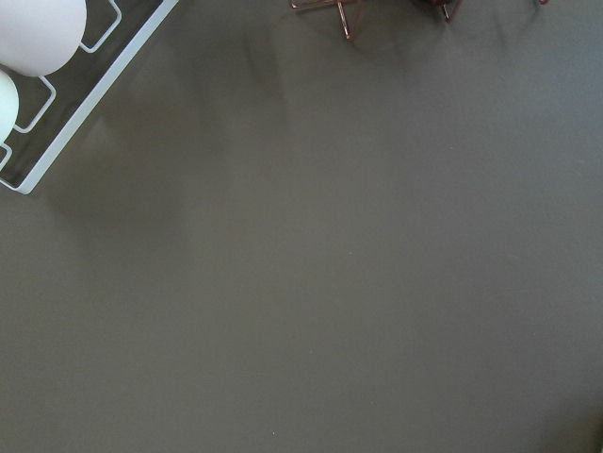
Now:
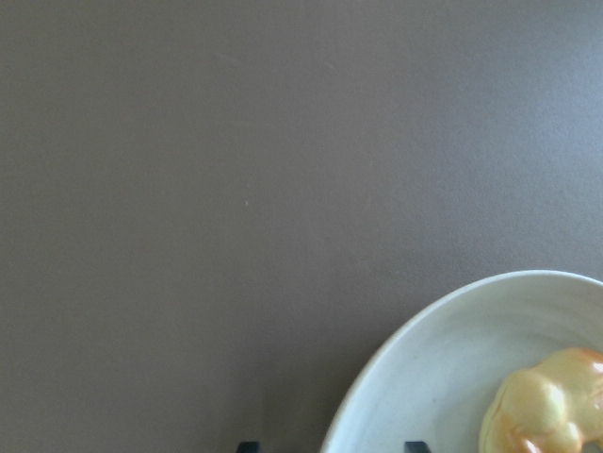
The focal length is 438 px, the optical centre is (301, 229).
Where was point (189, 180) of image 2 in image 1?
[503, 325]
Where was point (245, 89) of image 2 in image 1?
[523, 273]
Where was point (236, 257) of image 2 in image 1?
[532, 363]
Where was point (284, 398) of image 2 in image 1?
[566, 436]
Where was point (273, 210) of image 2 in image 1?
[547, 337]
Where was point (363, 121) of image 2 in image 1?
[588, 281]
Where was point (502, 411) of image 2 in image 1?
out of view
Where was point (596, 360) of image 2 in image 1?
out of view
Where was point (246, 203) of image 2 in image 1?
[532, 334]
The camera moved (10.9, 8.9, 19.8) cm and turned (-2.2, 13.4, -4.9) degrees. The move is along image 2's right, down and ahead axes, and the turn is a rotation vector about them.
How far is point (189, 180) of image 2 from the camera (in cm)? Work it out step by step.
Match in image 1: (503, 325)
Lens distortion: small
With the camera's turn undone = (503, 325) rotated by (2.2, -13.4, 4.9) degrees = (381, 313)
Disparity in x = 381 - 189 = 192 px
Pixels from centre = 381 - 301 = 80 px
Depth = (focal length * move right - pixels from centre * move ahead) / disparity = (438 * 10.9 - 80 * 19.8) / 192 = (4774.2 - 1584) / 192 = 3190.2 / 192 = 16.6 cm
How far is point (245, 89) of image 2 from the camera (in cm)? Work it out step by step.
Match in image 1: (523, 273)
Lens distortion: small
With the camera's turn undone = (523, 273) rotated by (2.2, -13.4, 4.9) degrees = (402, 266)
Disparity in y = 266 - 89 = 177 px
Pixels from centre = 266 - 229 = 37 px
Depth = (focal length * move down - pixels from centre * move ahead) / disparity = (438 * 8.9 - 37 * 19.8) / 177 = (3898.2 - 732.6) / 177 = 3165.6 / 177 = 17.9 cm
